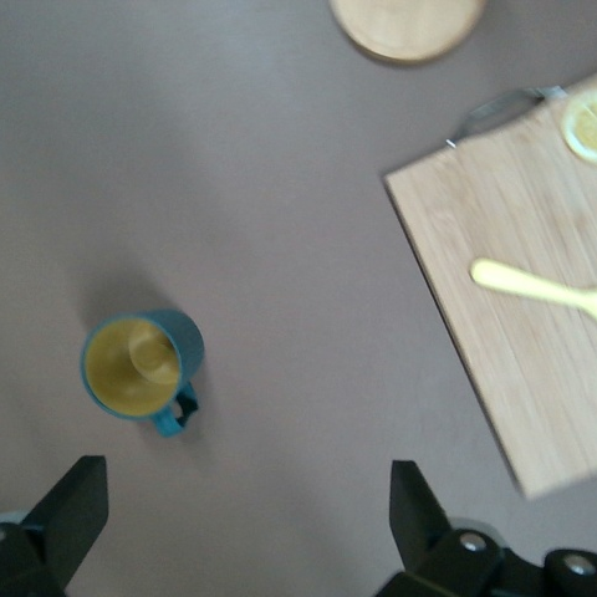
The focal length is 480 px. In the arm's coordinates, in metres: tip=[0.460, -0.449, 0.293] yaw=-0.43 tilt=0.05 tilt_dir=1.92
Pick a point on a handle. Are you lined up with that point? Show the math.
Handle: pixel (526, 96)
Where the gripper would land: (281, 352)
Gap right in the picture ≈ 0.230 m
Gap up in the picture ≈ 0.233 m
Picture right, in the arm's axes = (cos(yaw), sin(yaw)) = (cos(-0.43), sin(-0.43)) = (0.909, -0.417)
Picture up, in the arm's axes = (-sin(yaw), cos(yaw)) = (0.417, 0.909)
Move = gap right × picture right + gap up × picture up = 0.230 × (0.909, -0.417) + 0.233 × (0.417, 0.909) = (0.306, 0.116) m
New position = tip + move = (0.460, -0.449) + (0.306, 0.116) = (0.766, -0.333) m
Distance to move = √(0.306² + 0.116²) = 0.327 m
Lined up (within 0.02 m)? 0.327 ≥ 0.02, so no
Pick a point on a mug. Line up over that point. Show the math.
Mug: pixel (142, 357)
Where the gripper would land: (281, 352)
Gap right in the picture ≈ -0.132 m
Gap up in the picture ≈ -0.001 m
Picture right, in the arm's axes = (cos(yaw), sin(yaw)) = (cos(-0.43), sin(-0.43)) = (0.909, -0.417)
Picture up, in the arm's axes = (-sin(yaw), cos(yaw)) = (0.417, 0.909)
Move = gap right × picture right + gap up × picture up = -0.132 × (0.909, -0.417) + (-0.001) × (0.417, 0.909) = (-0.120, 0.054) m
New position = tip + move = (0.460, -0.449) + (-0.120, 0.054) = (0.340, -0.395) m
Distance to move = √((-0.120)² + 0.054²) = 0.132 m
Lined up before moving (within 0.02 m)? 0.132 ≥ 0.02, so no
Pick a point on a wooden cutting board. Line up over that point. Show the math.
Wooden cutting board: pixel (576, 392)
Where the gripper would land: (281, 352)
Gap right in the picture ≈ 0.273 m
Gap up in the picture ≈ -0.040 m
Picture right, in the arm's axes = (cos(yaw), sin(yaw)) = (cos(-0.43), sin(-0.43)) = (0.909, -0.417)
Picture up, in the arm's axes = (-sin(yaw), cos(yaw)) = (0.417, 0.909)
Move = gap right × picture right + gap up × picture up = 0.273 × (0.909, -0.417) + (-0.040) × (0.417, 0.909) = (0.231, -0.150) m
New position = tip + move = (0.460, -0.449) + (0.231, -0.150) = (0.691, -0.599) m
Distance to move = √(0.231² + (-0.150)²) = 0.275 m
Lined up before moving (within 0.02 m)? 0.275 ≥ 0.02, so no
